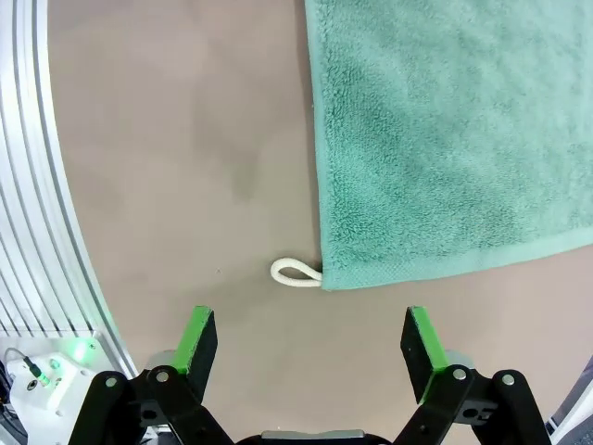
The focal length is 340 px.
What's nearer the camera in this picture, the spot at pixel (406, 15) or the towel at (446, 139)?
Answer:
The spot at pixel (406, 15).
How much more distant from the viewpoint is the spot at pixel (376, 314) than the spot at pixel (68, 87) (inches)?
Answer:
3 inches.
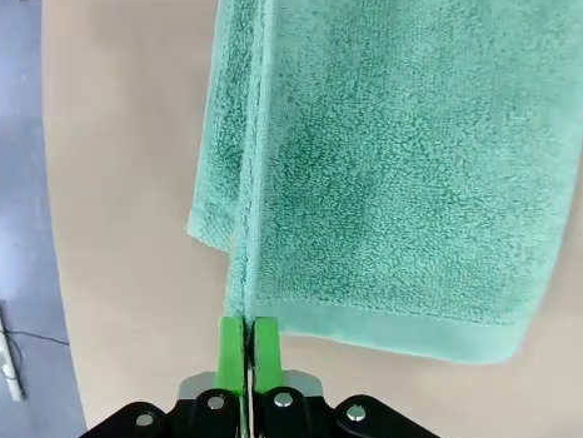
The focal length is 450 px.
What's nearer the camera in this picture, the towel at (413, 142) or the spot at pixel (182, 319)?
Answer:
The towel at (413, 142).
How much more distant from the viewpoint is the spot at pixel (28, 338) than the spot at pixel (88, 280) (inches)?
Answer:
52 inches.
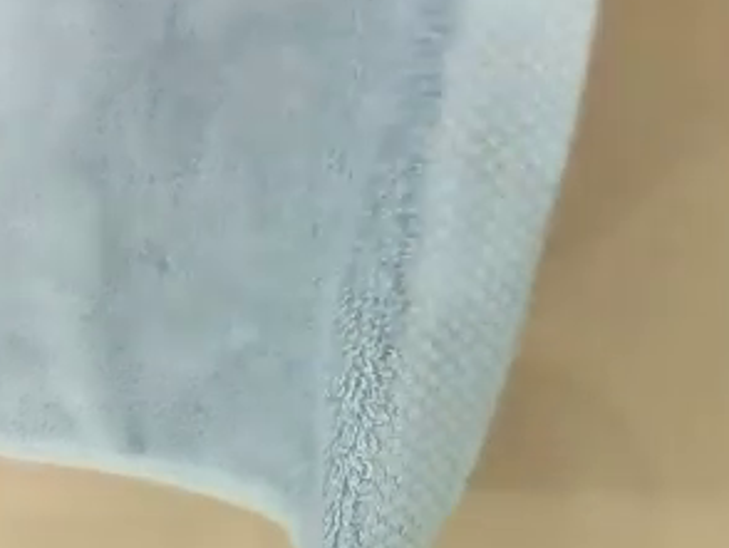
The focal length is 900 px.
What's nearer the camera in this picture, the spot at pixel (499, 192) or the blue-grey towel at (65, 172)?
Answer:
The spot at pixel (499, 192).
